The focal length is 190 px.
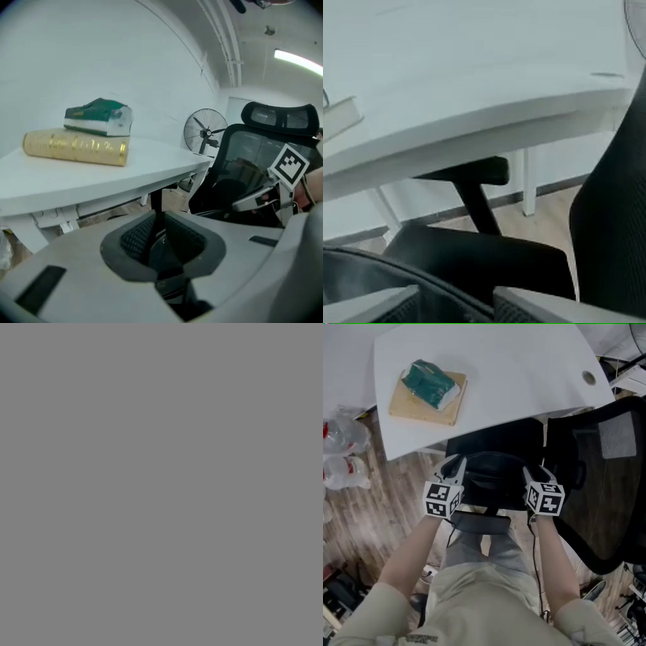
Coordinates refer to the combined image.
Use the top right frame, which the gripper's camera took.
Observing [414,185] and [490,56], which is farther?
[414,185]

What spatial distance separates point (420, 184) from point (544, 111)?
973 millimetres

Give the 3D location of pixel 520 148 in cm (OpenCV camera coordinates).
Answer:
(5.2, -1.9, 28.3)

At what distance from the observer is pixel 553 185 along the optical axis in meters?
1.265

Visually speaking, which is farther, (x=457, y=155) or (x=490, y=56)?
(x=490, y=56)

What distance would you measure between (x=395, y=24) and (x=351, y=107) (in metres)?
0.598

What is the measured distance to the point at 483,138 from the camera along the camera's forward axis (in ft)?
0.846

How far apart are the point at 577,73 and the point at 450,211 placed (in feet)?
3.382

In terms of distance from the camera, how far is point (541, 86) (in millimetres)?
292

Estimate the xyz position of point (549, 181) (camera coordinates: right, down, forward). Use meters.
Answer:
(0.426, 0.125, 1.246)

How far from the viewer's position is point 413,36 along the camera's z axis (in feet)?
2.322

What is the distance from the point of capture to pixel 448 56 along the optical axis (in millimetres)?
782

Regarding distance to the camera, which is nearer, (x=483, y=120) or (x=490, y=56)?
(x=483, y=120)

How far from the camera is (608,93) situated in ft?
0.809

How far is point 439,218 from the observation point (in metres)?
1.190

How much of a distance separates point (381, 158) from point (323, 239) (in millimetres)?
1372

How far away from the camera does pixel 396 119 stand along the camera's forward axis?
25.7 cm

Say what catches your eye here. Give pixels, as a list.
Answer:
- seat [479, 253]
